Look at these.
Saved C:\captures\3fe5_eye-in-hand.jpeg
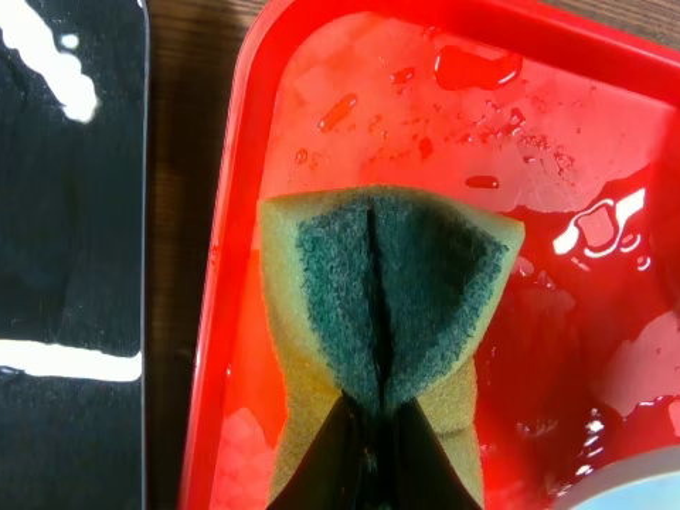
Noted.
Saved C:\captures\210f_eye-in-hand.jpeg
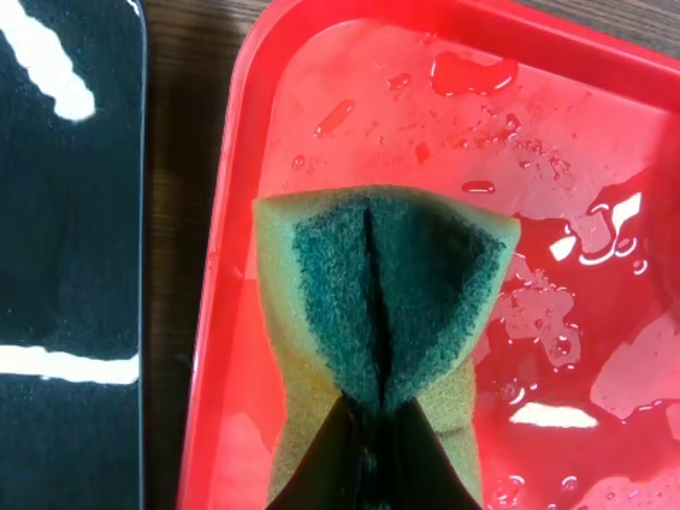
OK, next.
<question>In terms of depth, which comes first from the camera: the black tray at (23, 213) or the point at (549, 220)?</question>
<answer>black tray at (23, 213)</answer>
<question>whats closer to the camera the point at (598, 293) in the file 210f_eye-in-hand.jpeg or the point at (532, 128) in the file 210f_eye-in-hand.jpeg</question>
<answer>point at (532, 128) in the file 210f_eye-in-hand.jpeg</answer>
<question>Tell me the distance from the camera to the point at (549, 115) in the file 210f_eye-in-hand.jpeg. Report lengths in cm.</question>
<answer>17.7</answer>
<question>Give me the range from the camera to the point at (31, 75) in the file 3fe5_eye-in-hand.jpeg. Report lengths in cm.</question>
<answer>15.4</answer>
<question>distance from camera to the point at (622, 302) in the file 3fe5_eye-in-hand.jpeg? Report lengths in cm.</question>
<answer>21.3</answer>
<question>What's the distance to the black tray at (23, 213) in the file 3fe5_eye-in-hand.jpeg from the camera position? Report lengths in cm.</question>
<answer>16.8</answer>
